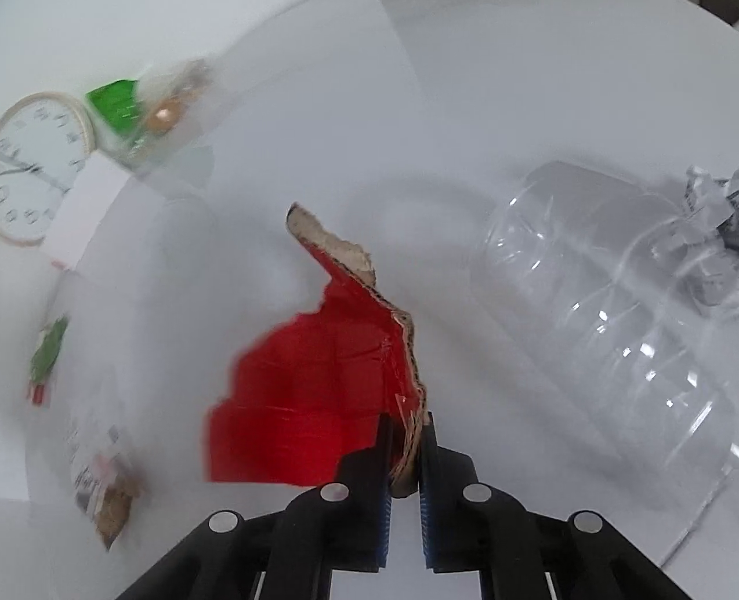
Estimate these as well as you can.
### Tell me the distance from the viewpoint to the surface at column 545, row 447. Answer in cm. Number only.
10.7

### Between the surface at column 155, row 206 and the surface at column 241, row 82, what's the distance, in cm? Number only.
18.9

### At what distance from the camera does the surface at column 155, row 206 appear, in cm? Number only.
33.6

